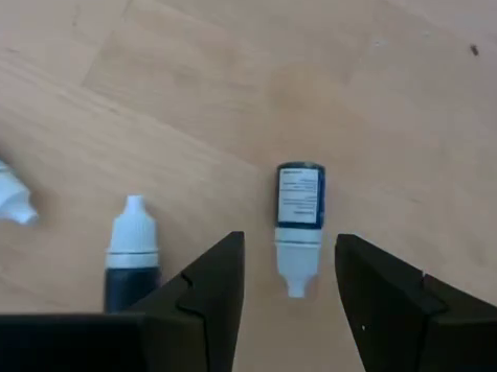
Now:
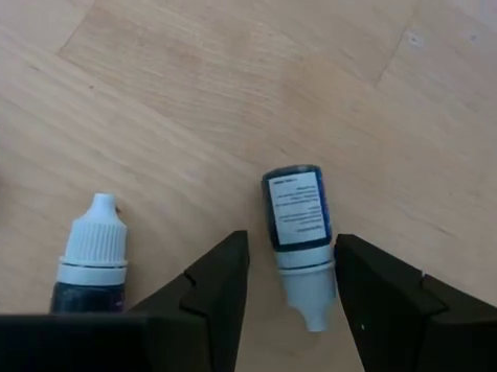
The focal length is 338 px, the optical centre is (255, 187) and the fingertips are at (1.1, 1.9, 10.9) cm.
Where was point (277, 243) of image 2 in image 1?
[277, 219]
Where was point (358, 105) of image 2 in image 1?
[334, 102]
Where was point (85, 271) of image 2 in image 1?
[128, 257]
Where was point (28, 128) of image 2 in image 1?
[66, 147]
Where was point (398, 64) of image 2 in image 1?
[364, 64]
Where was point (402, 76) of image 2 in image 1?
[369, 74]
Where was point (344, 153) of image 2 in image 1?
[326, 143]
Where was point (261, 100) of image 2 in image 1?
[254, 107]
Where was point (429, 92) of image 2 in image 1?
[392, 85]
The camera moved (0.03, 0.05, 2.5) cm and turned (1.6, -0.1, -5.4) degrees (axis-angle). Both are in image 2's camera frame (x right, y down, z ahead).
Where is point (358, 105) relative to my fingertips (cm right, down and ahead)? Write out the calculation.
Match in image 1: (334, 102)
Lens distortion: small
Without the rotation = (334, 102) rotated by (-1.6, 0.1, 5.4) degrees = (341, 120)
Shift in x = 341 - 358 = -17 px
Pixels from centre = 341 - 255 = 86 px
Depth = (focal length * move right - pixels from centre * move ahead) / shift = (338 * 0.03 - 86 * 2.5) / (-17) = (10.14 - 215) / (-17) = -204.86 / (-17) = 12.1 cm
Right of the camera = (x - centre x) * depth / focal length = (358 - 255) * 12.1 / 338 = 3.7 cm
Down from the camera = (y - centre y) * depth / focal length = (105 - 187) * 12.1 / 338 = -2.9 cm
Offset = (right, down, depth) - fingertips = (3.7, -2.9, 12.1) - (1.1, 1.9, 10.9) = (2.6, -4.8, 1.2) cm
Between the fingers? no
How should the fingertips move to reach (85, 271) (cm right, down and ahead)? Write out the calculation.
Match in image 1: (128, 257)
Lens distortion: small
Without the rotation = (128, 257) rotated by (-1.6, 0.1, 5.4) degrees = (121, 255)
Shift in x = 121 - 85 = 36 px
Pixels from centre = 121 - 255 = -134 px
Depth = (focal length * move right - pixels from centre * move ahead) / shift = (338 * 0.03 - (-134) * 2.5) / 36 = (10.14 - (-335)) / 36 = 345.14 / 36 = 9.6 cm
Right of the camera = (x - centre x) * depth / focal length = (85 - 255) * 9.6 / 338 = -4.8 cm
Down from the camera = (y - centre y) * depth / focal length = (271 - 187) * 9.6 / 338 = 2.4 cm
Offset = (right, down, depth) - fingertips = (-4.8, 2.4, 9.6) - (1.1, 1.9, 10.9) = (-5.9, 0.5, -1.3) cm
Between the fingers? no
